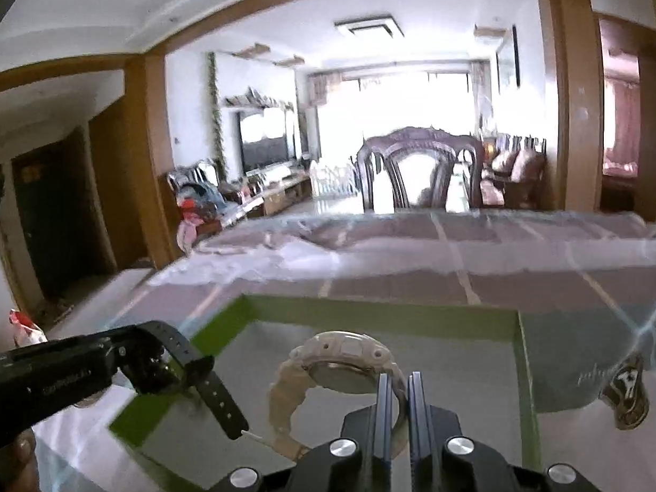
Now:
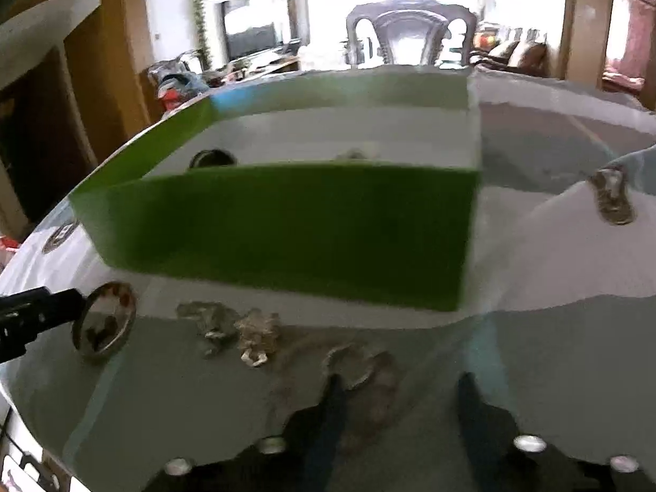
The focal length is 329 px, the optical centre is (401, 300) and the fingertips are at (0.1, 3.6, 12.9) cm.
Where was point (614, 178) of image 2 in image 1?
[631, 382]
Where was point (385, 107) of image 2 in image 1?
[429, 338]
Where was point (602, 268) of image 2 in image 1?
[617, 489]
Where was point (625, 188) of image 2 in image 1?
[641, 379]
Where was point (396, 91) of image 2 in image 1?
[439, 322]
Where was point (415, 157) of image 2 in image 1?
[461, 404]
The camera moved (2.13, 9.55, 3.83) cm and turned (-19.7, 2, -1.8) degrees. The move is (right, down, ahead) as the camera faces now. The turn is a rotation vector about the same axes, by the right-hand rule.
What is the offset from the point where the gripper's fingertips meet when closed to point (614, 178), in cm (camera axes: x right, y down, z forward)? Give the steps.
In image 1: (631, 382)
Lens distortion: too large to triangulate
Depth by eye ≈ 21.8 cm
Right of the camera ≈ 17.8 cm
Down from the camera ≈ -10.1 cm
From the fingertips = (right, down, depth) - fingertips = (17.8, -10.1, 21.8) - (0.1, 3.6, 12.9) = (17.7, -13.7, 8.9) cm
If I closed now, would that point be between the fingertips? no
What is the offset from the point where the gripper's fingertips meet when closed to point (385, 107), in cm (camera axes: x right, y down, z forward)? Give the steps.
In image 1: (429, 338)
Lens distortion: too large to triangulate
Depth by eye ≈ 26.3 cm
Right of the camera ≈ -1.5 cm
Down from the camera ≈ -17.6 cm
From the fingertips = (right, down, depth) - fingertips = (-1.5, -17.6, 26.3) - (0.1, 3.6, 12.9) = (-1.6, -21.2, 13.4) cm
If I closed now, would that point be between the fingertips? no
